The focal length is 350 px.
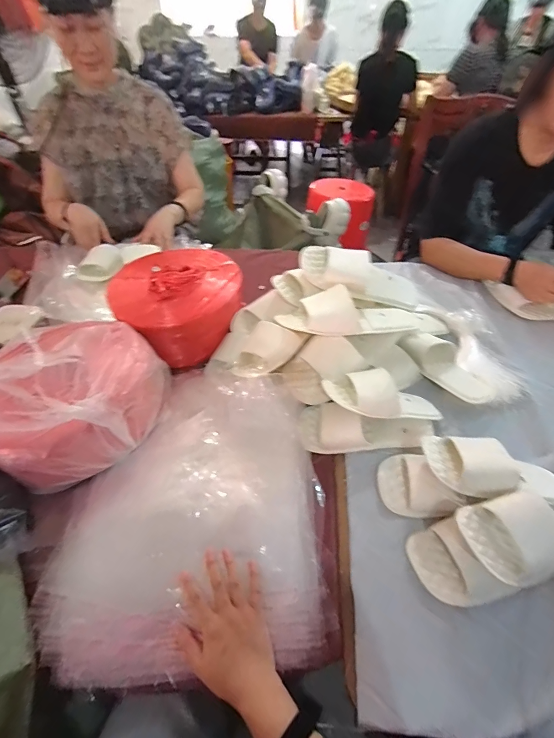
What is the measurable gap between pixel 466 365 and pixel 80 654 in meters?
0.761

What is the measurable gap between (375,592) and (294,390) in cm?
32.9

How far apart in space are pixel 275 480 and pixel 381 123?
82.67 inches

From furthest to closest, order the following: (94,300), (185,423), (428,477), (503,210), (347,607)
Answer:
(503,210) → (94,300) → (185,423) → (428,477) → (347,607)

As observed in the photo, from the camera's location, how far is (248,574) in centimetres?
46.1

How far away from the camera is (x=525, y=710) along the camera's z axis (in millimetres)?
378

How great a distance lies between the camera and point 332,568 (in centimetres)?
48.4

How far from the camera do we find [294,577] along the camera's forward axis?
460 millimetres

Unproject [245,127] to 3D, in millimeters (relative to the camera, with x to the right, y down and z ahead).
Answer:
(-190, -1465, 2160)

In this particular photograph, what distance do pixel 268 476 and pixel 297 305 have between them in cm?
33.0

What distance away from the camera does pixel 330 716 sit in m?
0.797

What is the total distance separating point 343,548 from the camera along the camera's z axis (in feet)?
1.657

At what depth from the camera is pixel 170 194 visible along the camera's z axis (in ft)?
3.627

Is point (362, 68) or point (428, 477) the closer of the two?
point (428, 477)

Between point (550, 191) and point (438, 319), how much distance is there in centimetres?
52.9

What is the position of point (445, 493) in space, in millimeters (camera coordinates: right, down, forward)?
(239, 177, 494)

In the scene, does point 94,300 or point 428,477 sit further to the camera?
point 94,300

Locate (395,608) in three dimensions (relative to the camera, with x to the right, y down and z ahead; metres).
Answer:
(0.157, 0.317, 0.457)

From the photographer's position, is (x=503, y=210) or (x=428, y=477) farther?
(x=503, y=210)

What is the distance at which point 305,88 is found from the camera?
6.972 feet

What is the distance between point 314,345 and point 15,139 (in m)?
2.165

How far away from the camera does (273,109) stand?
7.590 ft

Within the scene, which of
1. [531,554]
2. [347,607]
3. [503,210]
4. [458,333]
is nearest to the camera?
[531,554]
